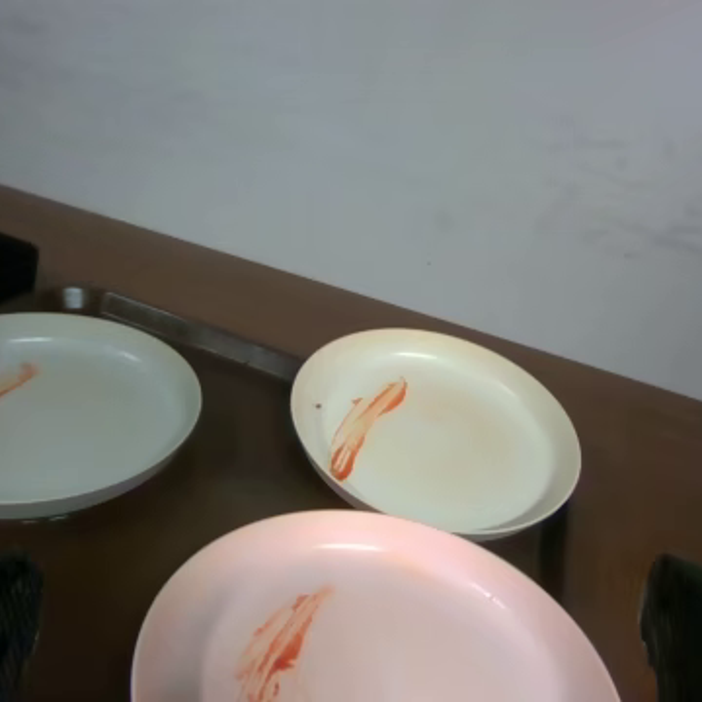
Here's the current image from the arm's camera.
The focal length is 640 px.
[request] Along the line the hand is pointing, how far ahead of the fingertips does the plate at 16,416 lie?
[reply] 25.3 cm.
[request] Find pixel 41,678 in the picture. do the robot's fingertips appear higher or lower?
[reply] Higher.
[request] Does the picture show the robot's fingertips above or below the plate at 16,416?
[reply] Below.
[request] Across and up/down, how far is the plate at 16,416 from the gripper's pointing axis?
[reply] Left by 19.4 cm, then down by 12.2 cm.
